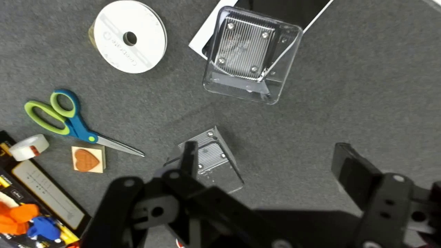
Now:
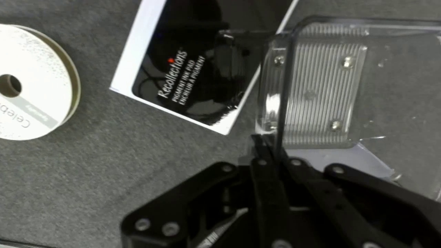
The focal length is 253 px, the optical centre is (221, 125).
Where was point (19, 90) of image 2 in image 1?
[135, 42]
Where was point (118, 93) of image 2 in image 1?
[189, 52]
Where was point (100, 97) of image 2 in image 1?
[177, 53]
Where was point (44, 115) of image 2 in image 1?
[146, 59]
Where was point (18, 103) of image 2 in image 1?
[132, 50]
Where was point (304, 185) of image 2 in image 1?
on the gripper
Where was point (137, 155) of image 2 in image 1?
[192, 94]
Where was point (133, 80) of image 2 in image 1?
[200, 45]
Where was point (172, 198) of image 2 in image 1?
on the gripper
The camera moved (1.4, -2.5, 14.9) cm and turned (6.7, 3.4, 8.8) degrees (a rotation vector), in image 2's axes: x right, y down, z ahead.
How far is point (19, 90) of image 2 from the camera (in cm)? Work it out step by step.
Same point in image 1: (135, 42)
Lens distortion: small
Without the rotation = (135, 42) rotated by (-6.7, -3.4, -8.8) degrees = (111, 87)
Shift in x = 111 - 19 = 92 px
Pixels from centre = 111 - 221 = -110 px
Depth = (focal length * move right - pixels from centre * move ahead) / shift = (253 * 1.4 - (-110) * 14.9) / 92 = (354.2 - (-1639)) / 92 = 1993.2 / 92 = 21.7 cm
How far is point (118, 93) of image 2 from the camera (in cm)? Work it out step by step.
Same point in image 1: (189, 52)
Lens distortion: small
Without the rotation = (189, 52) rotated by (-6.7, -3.4, -8.8) degrees = (166, 89)
Shift in x = 166 - 118 = 48 px
Pixels from centre = 166 - 221 = -55 px
Depth = (focal length * move right - pixels from centre * move ahead) / shift = (253 * 1.4 - (-55) * 14.9) / 48 = (354.2 - (-819.5)) / 48 = 1173.7 / 48 = 24.5 cm
